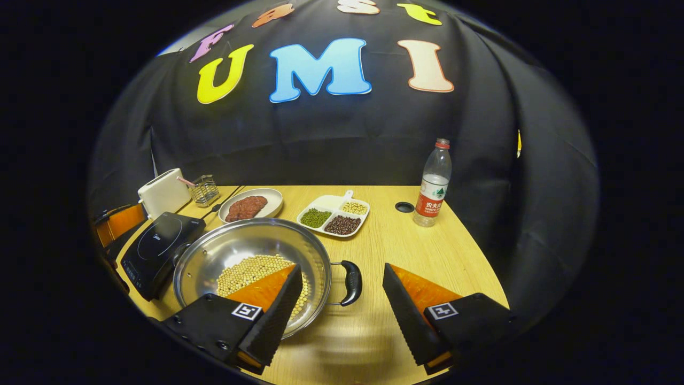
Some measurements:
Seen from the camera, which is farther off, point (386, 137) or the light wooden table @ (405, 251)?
point (386, 137)
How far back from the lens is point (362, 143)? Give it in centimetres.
56.1 cm
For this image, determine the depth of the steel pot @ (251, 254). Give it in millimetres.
295 mm
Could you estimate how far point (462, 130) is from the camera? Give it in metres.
0.473 m
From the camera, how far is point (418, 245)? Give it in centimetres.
33.2 cm
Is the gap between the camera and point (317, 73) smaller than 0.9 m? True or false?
true
